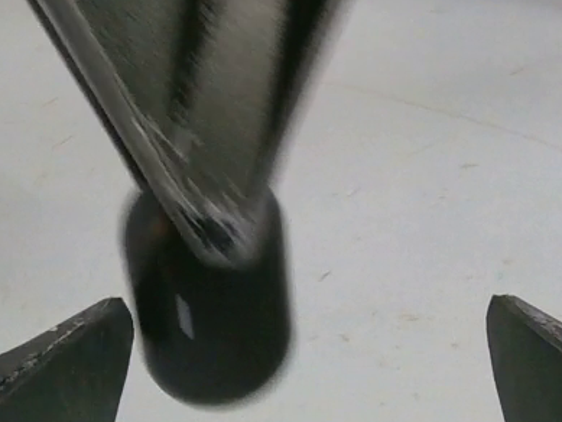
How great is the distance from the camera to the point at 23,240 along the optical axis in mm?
382

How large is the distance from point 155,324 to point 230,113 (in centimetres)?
5.6

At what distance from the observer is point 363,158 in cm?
37.9

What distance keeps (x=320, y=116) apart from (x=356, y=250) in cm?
8.8

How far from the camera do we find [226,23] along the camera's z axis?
0.119 meters

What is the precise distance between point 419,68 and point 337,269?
138 millimetres

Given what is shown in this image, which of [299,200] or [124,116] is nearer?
[124,116]

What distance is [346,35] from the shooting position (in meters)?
0.401

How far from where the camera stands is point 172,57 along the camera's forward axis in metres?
0.118

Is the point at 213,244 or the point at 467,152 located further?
the point at 467,152

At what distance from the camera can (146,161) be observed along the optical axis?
12.4 centimetres

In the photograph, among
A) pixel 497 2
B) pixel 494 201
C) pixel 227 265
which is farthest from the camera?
pixel 497 2

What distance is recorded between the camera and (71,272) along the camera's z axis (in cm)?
37.5

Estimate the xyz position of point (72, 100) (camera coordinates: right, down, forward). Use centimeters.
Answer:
(-13.1, -7.0, 40.4)

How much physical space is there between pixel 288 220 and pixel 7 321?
17.5 centimetres

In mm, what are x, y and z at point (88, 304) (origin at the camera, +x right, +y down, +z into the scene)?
(-112, 55, 369)

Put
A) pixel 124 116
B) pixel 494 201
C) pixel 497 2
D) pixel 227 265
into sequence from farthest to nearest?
pixel 497 2
pixel 494 201
pixel 227 265
pixel 124 116

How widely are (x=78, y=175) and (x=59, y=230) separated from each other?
1.41 inches

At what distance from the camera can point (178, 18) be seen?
11.6cm

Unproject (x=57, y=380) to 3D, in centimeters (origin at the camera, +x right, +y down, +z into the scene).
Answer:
(-3.9, 3.0, 10.9)

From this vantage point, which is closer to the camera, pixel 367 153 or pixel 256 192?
pixel 256 192

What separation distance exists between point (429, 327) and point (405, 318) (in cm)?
1.5

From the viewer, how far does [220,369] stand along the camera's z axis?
15.2cm
